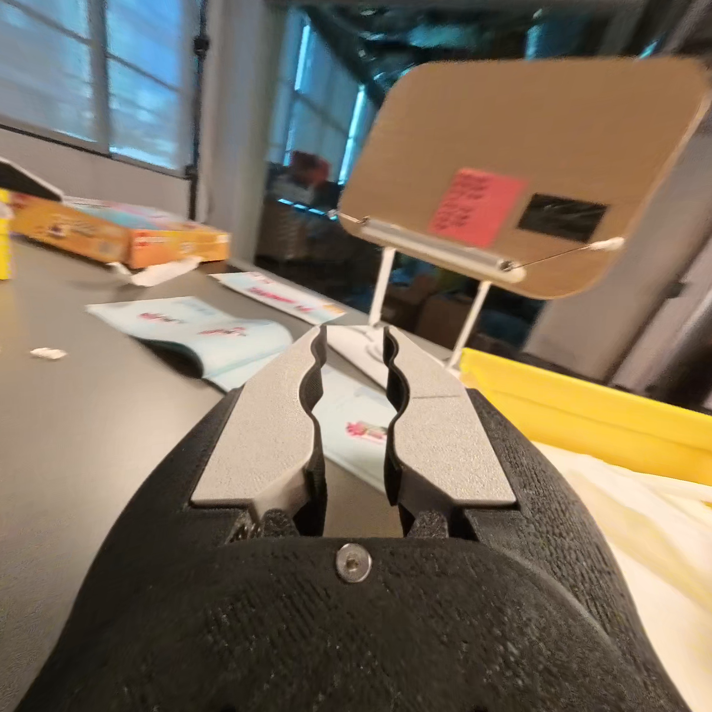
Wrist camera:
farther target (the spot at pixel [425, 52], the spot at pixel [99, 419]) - The spot at pixel [425, 52]
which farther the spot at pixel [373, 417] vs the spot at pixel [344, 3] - The spot at pixel [344, 3]
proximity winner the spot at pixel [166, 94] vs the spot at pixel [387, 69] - The spot at pixel [166, 94]
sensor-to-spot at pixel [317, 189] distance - 13.0 ft
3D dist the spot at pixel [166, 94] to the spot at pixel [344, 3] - 5.7 ft
